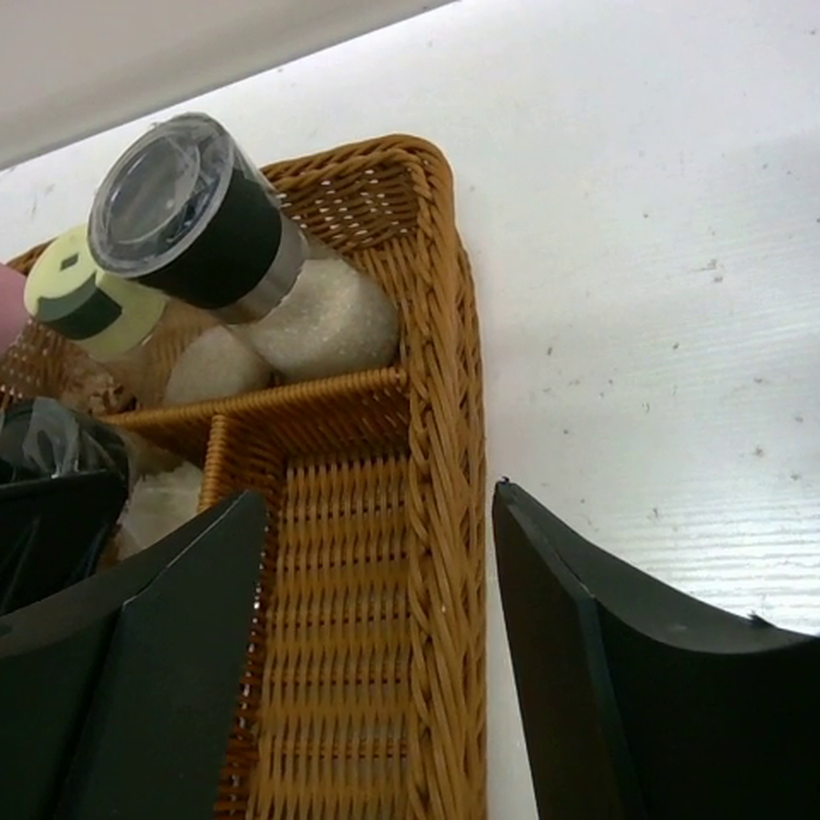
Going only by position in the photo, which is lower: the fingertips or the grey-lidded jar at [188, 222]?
The fingertips are lower in the photo.
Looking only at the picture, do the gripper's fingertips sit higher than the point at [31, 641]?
Yes.
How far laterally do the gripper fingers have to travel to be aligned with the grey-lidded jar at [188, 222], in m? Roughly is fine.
I'd say 0.06m left.
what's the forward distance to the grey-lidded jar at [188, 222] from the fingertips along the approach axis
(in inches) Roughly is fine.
4in forward.
